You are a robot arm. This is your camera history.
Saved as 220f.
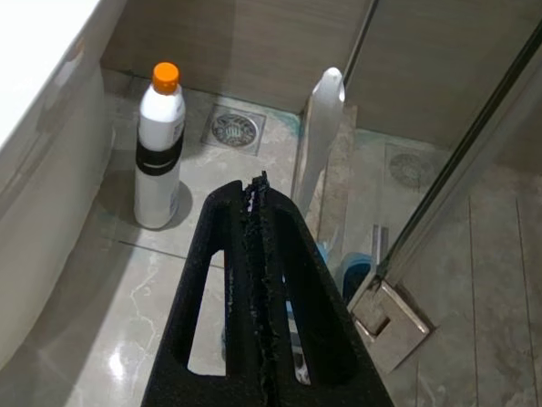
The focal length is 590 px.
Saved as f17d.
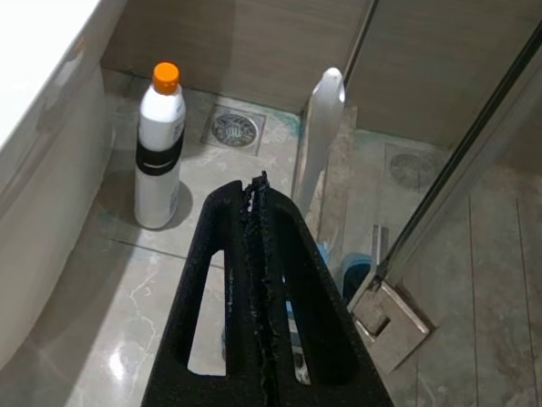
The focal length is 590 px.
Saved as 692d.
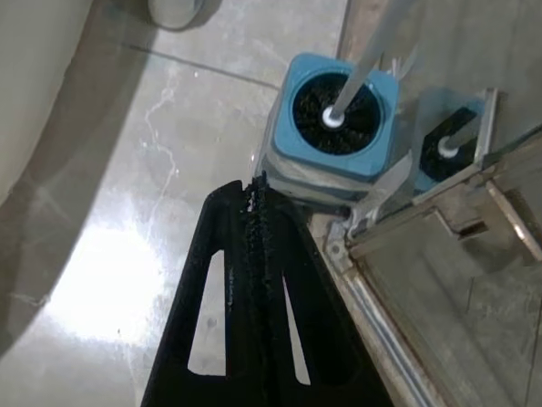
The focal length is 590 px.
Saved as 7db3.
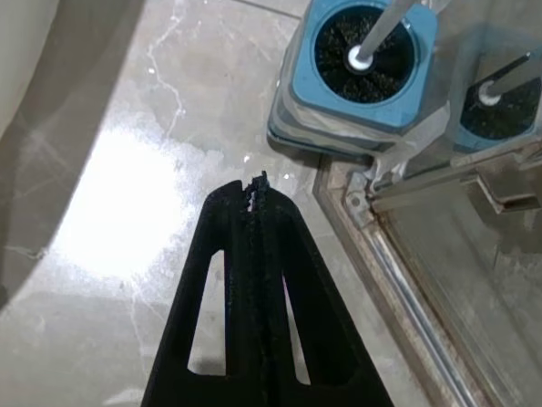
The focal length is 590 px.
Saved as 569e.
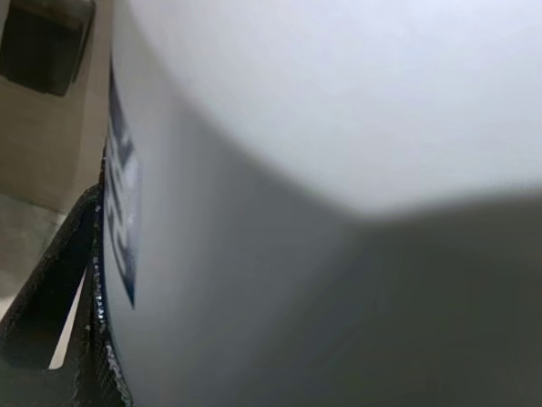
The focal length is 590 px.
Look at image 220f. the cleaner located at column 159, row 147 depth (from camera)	76 cm
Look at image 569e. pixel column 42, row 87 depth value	73 cm
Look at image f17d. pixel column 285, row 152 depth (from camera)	102 cm
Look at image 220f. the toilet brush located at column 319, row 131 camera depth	51 cm
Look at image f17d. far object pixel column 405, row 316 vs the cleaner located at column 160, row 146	The cleaner located at column 160, row 146
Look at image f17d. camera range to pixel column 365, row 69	96 cm
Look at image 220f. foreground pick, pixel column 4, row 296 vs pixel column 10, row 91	Pixel column 10, row 91
